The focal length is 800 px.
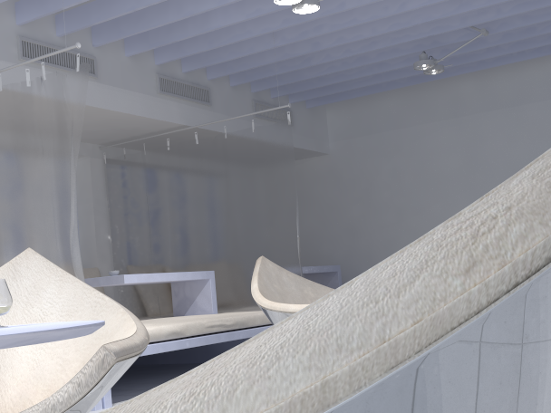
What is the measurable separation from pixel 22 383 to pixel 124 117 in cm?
427

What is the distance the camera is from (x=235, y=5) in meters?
5.76

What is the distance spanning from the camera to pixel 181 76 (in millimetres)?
6876

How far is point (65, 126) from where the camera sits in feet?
14.7

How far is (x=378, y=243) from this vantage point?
863 cm

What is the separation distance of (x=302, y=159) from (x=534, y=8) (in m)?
3.65

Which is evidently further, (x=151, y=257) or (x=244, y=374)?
(x=151, y=257)

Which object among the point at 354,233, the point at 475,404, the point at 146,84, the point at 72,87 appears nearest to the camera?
the point at 475,404

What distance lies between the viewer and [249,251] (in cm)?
644

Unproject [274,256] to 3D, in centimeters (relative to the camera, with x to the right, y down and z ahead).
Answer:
(-1, 40, 629)

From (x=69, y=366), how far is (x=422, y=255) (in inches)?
80.1

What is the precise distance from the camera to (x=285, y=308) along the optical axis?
400 centimetres

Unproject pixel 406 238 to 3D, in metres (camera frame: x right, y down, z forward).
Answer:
(1.38, 0.34, 8.47)

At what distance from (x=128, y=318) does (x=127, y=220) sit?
16.3 ft

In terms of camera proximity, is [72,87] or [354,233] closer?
[72,87]

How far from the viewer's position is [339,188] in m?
8.92

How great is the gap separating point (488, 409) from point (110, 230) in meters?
7.08

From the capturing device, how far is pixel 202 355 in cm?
656

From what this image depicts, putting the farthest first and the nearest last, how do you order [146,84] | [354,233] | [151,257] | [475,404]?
[354,233] > [151,257] > [146,84] > [475,404]

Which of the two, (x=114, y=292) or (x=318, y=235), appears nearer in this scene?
(x=114, y=292)

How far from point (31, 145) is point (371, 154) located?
15.6 ft

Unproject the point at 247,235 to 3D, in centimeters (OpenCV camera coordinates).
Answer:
(-22, 23, 645)

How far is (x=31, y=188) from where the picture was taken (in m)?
4.60
